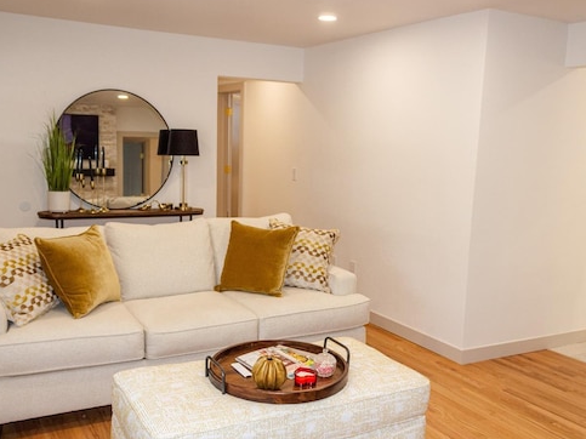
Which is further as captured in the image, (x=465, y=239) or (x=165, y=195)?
(x=165, y=195)

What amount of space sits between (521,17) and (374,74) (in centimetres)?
124

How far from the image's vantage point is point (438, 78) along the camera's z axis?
13.7 feet

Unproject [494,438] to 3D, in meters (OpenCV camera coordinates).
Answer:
(1.03, 1.12, 2.99)

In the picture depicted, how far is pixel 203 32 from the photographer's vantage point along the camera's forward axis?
5033 millimetres

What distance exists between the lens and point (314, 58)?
221 inches

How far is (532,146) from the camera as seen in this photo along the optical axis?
4102mm

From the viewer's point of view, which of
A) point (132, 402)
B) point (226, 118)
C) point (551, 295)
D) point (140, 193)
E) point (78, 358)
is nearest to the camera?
point (132, 402)

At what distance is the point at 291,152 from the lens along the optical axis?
6073mm

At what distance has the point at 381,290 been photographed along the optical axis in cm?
482

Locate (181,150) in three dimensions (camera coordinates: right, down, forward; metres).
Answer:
(-0.93, -0.57, 4.99)

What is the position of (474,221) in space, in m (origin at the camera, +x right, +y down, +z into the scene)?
(1.22, 0.01, 3.95)

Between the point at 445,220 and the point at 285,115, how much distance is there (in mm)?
2559

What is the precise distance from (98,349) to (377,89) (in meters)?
3.00

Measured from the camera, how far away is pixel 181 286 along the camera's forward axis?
3687 mm

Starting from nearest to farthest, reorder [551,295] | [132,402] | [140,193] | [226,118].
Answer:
[132,402] < [551,295] < [140,193] < [226,118]

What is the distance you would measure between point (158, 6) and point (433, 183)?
7.46ft

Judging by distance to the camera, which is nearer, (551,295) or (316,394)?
(316,394)

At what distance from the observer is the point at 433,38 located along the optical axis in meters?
4.23

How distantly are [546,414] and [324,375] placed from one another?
1648mm

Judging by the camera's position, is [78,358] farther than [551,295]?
No

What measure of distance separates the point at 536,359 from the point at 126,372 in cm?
302

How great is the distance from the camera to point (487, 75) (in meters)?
3.85
